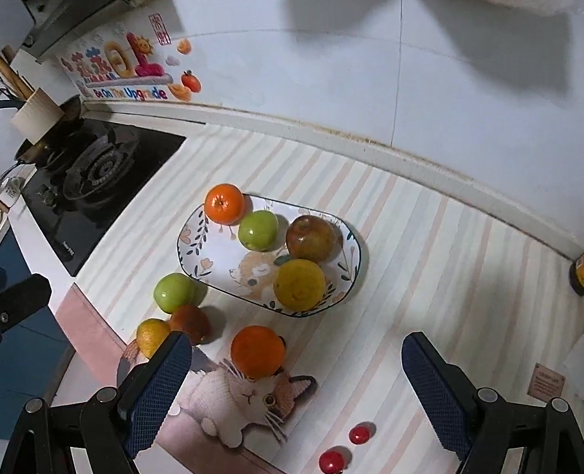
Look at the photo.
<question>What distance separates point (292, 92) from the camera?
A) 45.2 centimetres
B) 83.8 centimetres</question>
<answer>A) 45.2 centimetres</answer>
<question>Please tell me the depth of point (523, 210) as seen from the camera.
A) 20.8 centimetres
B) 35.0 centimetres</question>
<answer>B) 35.0 centimetres</answer>
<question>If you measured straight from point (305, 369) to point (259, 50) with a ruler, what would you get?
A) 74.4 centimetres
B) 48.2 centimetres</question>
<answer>B) 48.2 centimetres</answer>
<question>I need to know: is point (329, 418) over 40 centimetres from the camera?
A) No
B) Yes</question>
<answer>A) No</answer>
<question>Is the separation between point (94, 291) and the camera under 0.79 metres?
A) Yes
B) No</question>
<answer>A) Yes</answer>
